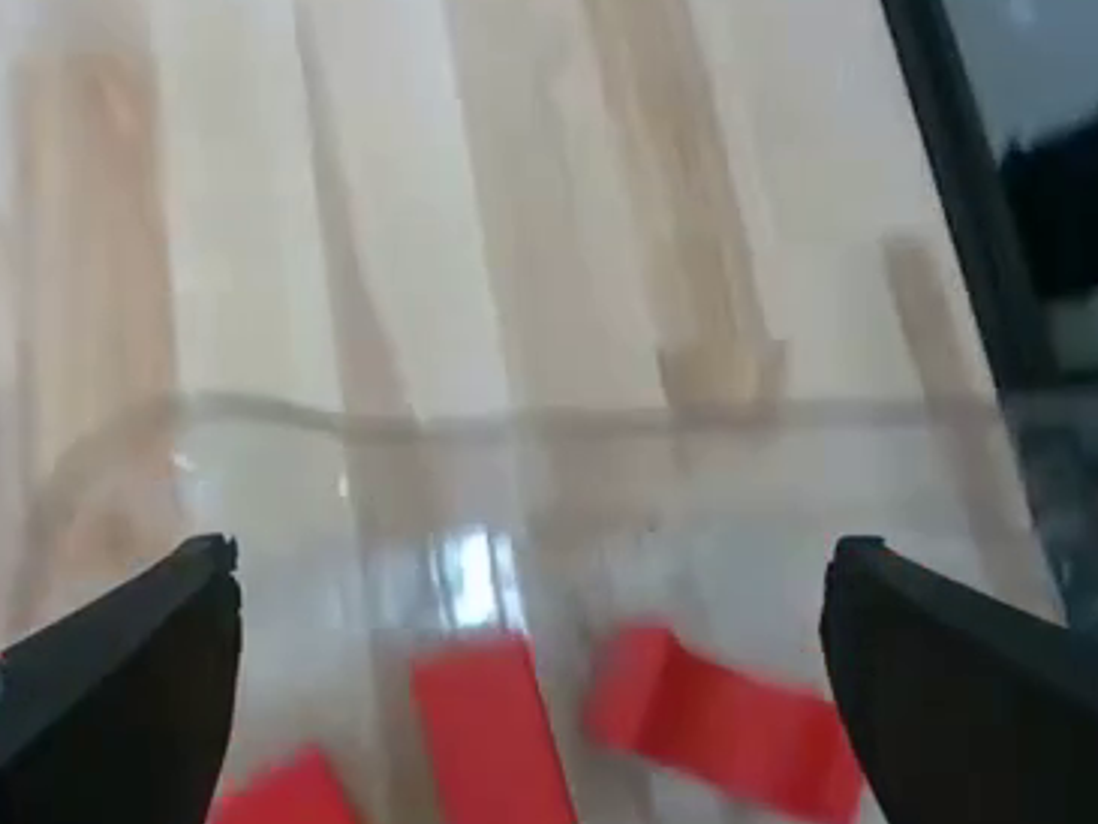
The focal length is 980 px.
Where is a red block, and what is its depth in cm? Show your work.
Position in the image: (476, 690)
Edge pixels: (442, 816), (564, 782)
Apparent size = sqrt((564 - 442)^2 + (816 - 782)^2) = 127 px
Actual size ≈ 3.0 cm
Depth = focal length * actual size / apparent size = 980 * 3.0 / 127 = 23.1 cm
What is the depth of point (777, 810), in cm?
22.8
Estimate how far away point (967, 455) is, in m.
0.275
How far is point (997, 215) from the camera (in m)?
0.294
